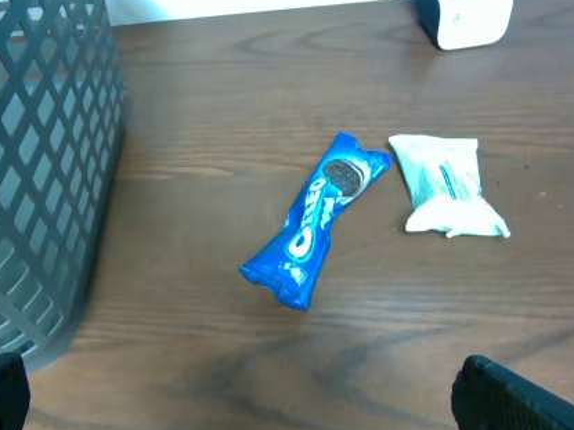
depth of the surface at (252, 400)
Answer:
~13 in
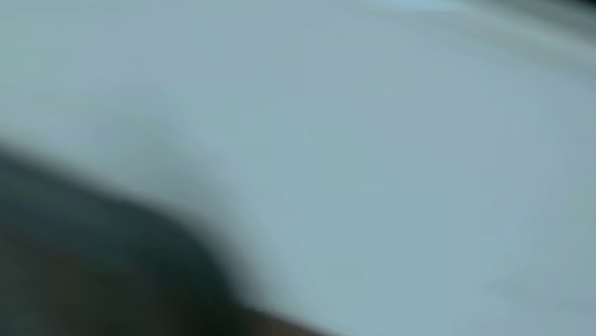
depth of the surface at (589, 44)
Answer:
~17 in
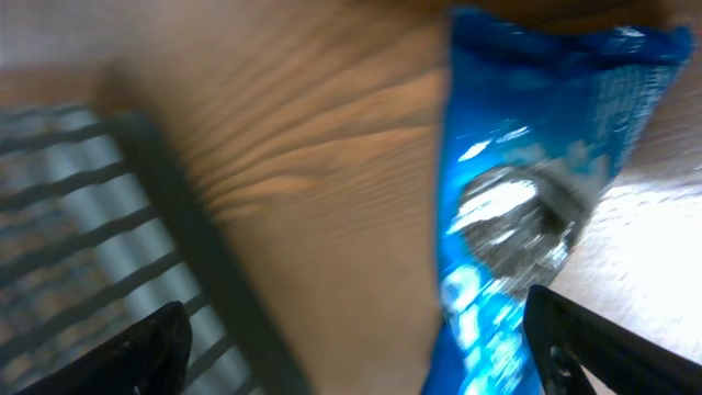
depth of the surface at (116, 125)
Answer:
~10 in
